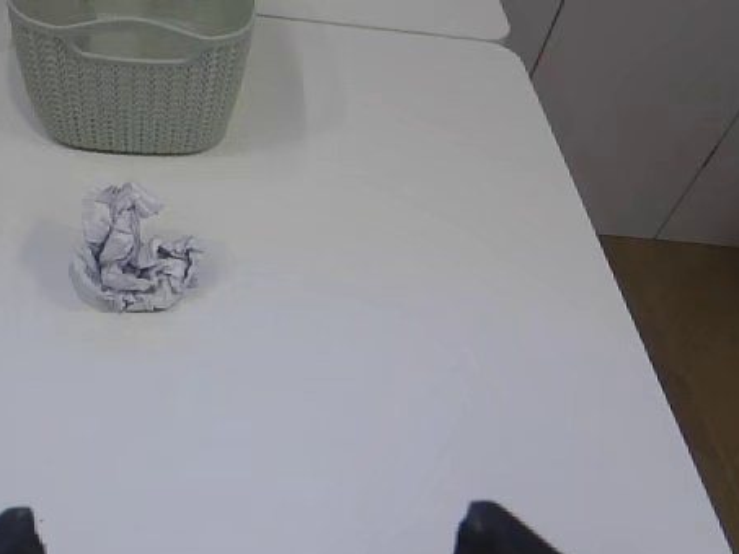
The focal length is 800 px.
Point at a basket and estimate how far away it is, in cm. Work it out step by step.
Pixel: (137, 77)
Edge pixels: (23, 77), (242, 77)
Size in pixels = 242 - 23 = 219 px
Real size ≈ 13.5 cm
Distance = focal length · real size / size in pixels = 800 · 13.5 / 219 = 49.3 cm
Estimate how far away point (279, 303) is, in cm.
46.6
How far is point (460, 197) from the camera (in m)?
0.55
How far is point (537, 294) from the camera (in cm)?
49.4
